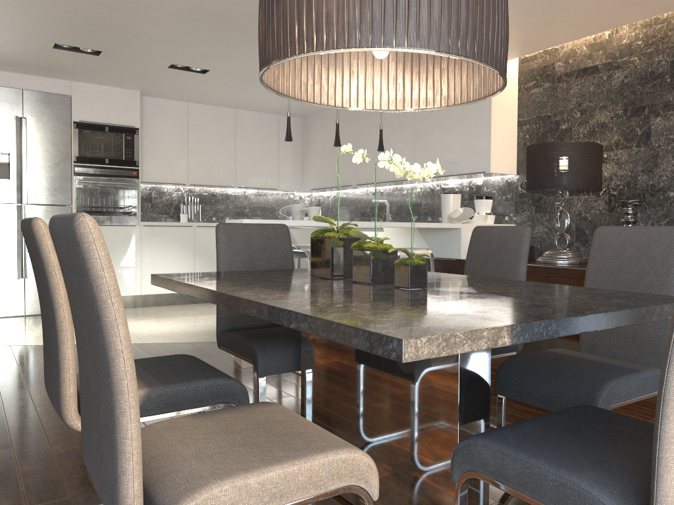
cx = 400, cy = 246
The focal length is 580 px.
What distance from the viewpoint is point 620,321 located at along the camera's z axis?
4.40ft

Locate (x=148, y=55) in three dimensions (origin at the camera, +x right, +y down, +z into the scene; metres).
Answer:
(-2.29, -1.74, 5.26)

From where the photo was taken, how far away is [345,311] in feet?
4.18

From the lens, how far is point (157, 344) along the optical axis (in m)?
4.65

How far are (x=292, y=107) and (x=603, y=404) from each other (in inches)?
255

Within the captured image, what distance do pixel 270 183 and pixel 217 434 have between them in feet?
22.6

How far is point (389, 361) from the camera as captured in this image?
1.77 m

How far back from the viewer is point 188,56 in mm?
5290

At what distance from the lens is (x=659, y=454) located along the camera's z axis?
94 cm

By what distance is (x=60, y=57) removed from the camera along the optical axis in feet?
17.6

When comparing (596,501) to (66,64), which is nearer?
(596,501)

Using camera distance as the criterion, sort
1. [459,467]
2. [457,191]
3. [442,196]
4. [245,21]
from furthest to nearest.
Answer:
[457,191] → [442,196] → [245,21] → [459,467]

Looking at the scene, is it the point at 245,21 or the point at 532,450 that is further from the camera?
the point at 245,21

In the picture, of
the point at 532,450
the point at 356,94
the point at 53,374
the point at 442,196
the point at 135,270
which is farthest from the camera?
the point at 135,270

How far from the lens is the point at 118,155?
6521 mm

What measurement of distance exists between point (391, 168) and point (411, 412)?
2.72 feet

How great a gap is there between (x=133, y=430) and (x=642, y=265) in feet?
5.87

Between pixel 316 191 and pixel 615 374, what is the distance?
6.77 meters

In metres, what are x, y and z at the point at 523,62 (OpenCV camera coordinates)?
(1.15, -1.72, 5.40)

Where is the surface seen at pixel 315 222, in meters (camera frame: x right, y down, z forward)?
(-0.62, -0.18, 4.20)

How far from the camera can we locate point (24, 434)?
260 centimetres

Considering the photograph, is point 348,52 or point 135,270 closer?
point 348,52

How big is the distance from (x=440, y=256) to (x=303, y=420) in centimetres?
397
